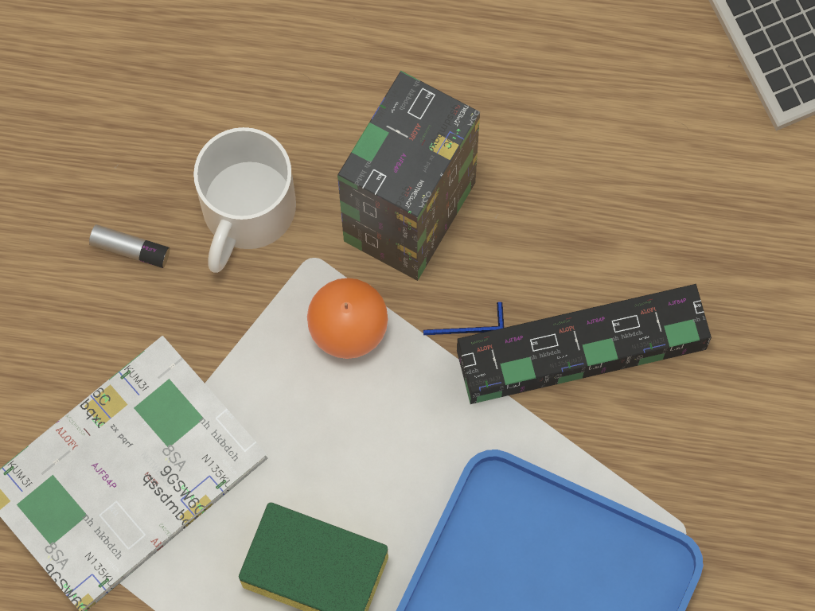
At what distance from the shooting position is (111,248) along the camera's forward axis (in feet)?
6.498

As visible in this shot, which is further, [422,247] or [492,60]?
[492,60]

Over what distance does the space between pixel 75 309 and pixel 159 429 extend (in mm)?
130

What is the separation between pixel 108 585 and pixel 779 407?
561mm

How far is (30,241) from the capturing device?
1997 millimetres

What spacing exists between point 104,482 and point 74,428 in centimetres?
5.2

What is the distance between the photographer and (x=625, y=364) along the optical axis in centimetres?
194.9

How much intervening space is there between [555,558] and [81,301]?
44.6cm

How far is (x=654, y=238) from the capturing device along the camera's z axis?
1995 mm

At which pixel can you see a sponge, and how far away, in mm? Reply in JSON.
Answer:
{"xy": [312, 563], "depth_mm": 1876}

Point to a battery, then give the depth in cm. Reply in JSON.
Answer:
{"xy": [129, 246], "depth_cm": 197.6}

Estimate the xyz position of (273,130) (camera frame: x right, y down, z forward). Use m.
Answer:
(-0.114, -0.148, 2.024)

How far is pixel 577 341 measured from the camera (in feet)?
6.330

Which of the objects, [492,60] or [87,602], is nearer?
[87,602]

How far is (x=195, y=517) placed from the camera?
192.7 cm

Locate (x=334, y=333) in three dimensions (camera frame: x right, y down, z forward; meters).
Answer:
(-0.058, 0.023, 1.916)

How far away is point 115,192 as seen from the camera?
6.592 feet

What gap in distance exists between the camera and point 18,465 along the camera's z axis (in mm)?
1926
